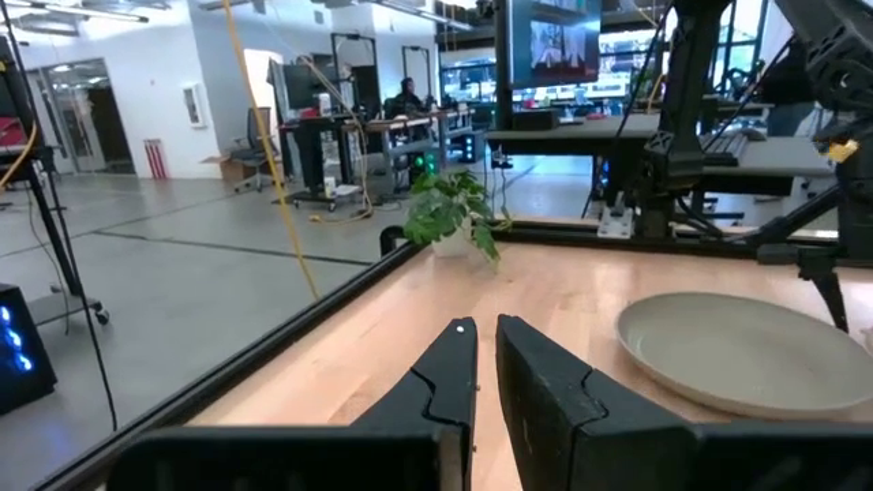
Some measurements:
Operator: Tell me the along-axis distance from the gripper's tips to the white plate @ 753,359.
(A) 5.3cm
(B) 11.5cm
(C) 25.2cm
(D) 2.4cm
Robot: (C) 25.2cm
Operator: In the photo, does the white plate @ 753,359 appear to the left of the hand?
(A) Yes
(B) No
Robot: (B) No
